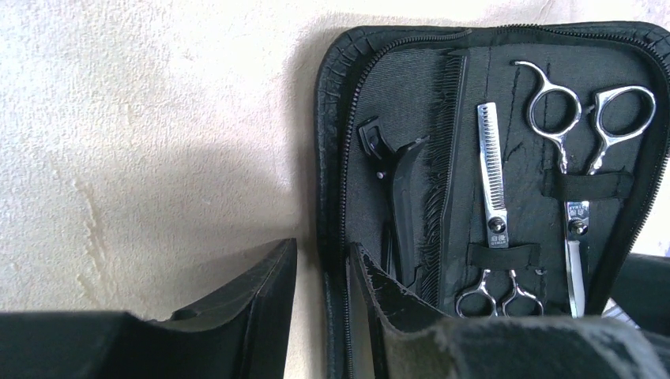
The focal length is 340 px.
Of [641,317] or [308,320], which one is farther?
[641,317]

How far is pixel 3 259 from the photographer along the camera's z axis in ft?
0.324

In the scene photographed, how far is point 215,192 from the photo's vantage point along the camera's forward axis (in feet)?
0.412

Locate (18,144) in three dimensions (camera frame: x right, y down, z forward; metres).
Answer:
(-0.089, -0.013, 0.093)

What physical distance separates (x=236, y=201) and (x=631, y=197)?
0.200m

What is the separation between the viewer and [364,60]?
0.440ft

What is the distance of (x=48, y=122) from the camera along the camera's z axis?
9.5cm

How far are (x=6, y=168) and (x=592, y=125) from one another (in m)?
0.230

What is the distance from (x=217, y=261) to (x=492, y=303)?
0.158 metres

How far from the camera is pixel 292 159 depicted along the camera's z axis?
13.8cm

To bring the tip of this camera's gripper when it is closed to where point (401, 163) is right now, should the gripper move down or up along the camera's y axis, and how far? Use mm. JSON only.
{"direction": "up", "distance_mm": 38}

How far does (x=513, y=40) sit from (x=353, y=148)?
0.088 metres

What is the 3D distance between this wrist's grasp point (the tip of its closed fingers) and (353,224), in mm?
19

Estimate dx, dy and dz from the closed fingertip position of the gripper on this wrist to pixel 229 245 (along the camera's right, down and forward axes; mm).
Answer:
(-36, -3, -13)

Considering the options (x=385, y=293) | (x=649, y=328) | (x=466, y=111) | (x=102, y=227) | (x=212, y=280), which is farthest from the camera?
(x=649, y=328)

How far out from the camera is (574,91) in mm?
161

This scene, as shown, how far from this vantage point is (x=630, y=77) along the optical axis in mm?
160

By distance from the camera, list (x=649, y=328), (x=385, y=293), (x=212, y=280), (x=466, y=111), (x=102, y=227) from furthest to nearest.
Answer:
(x=649, y=328) → (x=466, y=111) → (x=212, y=280) → (x=102, y=227) → (x=385, y=293)

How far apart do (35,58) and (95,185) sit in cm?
3.7

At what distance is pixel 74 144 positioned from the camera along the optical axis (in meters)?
0.099

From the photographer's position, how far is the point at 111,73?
98 mm

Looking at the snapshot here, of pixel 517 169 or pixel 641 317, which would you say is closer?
pixel 517 169

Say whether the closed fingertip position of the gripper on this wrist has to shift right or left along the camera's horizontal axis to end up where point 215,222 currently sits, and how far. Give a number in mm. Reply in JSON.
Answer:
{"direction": "left", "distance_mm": 40}

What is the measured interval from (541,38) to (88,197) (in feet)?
0.621

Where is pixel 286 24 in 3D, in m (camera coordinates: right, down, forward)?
(-0.019, -0.060, 0.120)

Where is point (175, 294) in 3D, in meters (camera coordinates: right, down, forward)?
(-0.063, 0.039, 0.130)
